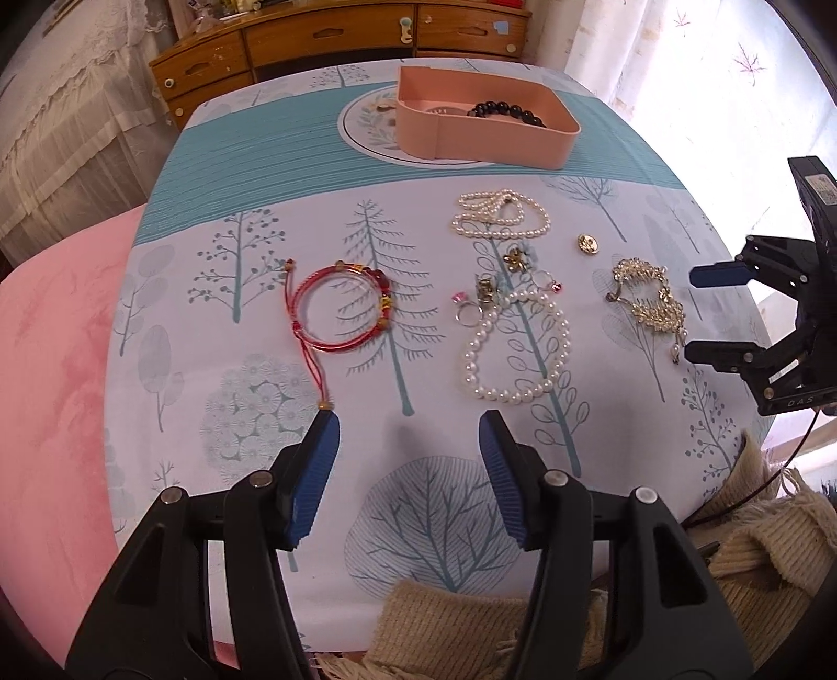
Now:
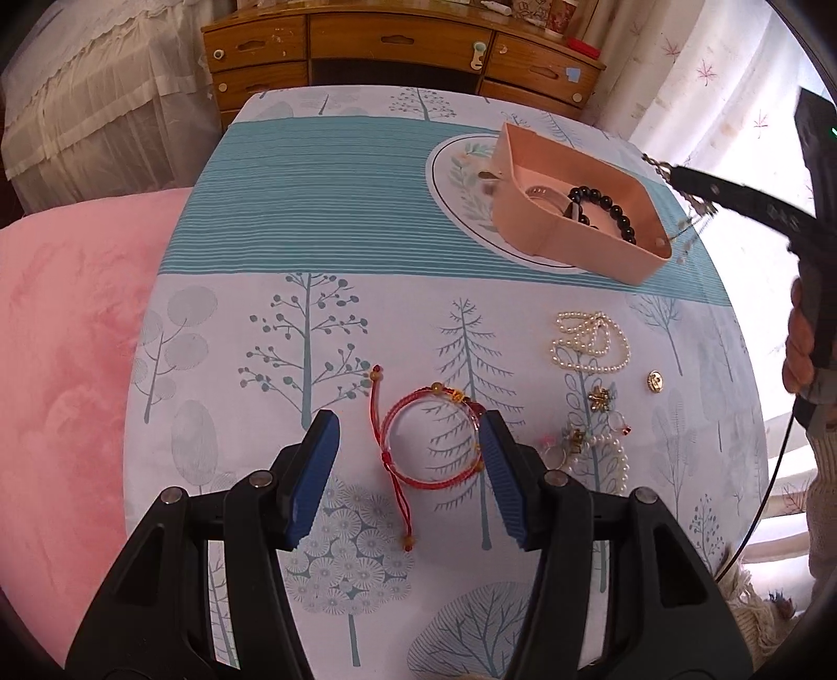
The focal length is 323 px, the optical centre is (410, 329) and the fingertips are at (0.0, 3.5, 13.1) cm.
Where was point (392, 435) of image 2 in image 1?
[302, 310]
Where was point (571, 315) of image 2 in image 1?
[475, 195]
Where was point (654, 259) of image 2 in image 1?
[559, 135]
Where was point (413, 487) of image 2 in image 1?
[322, 350]
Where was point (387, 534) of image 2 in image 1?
[305, 403]
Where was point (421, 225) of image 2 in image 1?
[332, 159]
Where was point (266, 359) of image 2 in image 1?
[208, 278]
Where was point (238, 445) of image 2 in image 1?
[186, 347]
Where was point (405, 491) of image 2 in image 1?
[315, 355]
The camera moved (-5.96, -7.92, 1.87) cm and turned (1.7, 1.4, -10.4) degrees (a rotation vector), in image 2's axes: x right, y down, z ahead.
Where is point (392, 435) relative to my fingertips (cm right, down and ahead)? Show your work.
In image 1: (302, 310)
Lens distortion: small
Corrected for the turn = (302, 310) rotated by (-1.7, -1.4, 10.4) degrees = (298, 299)
Shift in y = 299 − 435 = -136 px
Pixels from centre = 299 − 329 = -30 px
Depth = (focal length × move down − pixels from centre × move ahead) / shift = (323 × (-7.92) − (-30) × 1.87) / (-136) = (-2558.16 − (-56.1)) / (-136) = -2502.06 / (-136) = 18.4 cm
Right of the camera ≈ -1.1 cm
Down from the camera ≈ 6.3 cm
From the fingertips = (right, down, depth) − fingertips = (-1.1, 6.3, 18.4) − (0.0, 3.5, 13.1) = (-1.1, 2.8, 5.3) cm
Would closing now pinch that exact spot? no
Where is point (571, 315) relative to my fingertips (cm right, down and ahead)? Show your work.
In image 1: (475, 195)
Lens distortion: too large to triangulate
Depth ≈ 22.7 cm
Right of the camera ≈ 12.5 cm
Down from the camera ≈ -1.0 cm
From the fingertips = (right, down, depth) − fingertips = (12.5, -1.0, 22.7) − (0.0, 3.5, 13.1) = (12.5, -4.5, 9.6) cm
Would closing now pinch that exact spot? no
